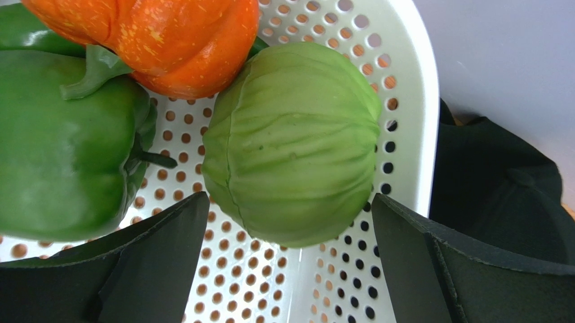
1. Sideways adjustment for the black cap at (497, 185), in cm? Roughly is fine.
Close to 13 centimeters right.
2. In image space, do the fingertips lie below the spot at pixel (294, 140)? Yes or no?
Yes.
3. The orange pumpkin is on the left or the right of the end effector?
For the orange pumpkin, it's left.
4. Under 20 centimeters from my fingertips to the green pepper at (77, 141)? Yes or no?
yes
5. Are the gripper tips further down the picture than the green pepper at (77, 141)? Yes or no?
Yes.
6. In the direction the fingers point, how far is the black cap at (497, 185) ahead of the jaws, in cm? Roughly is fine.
3 centimeters ahead.
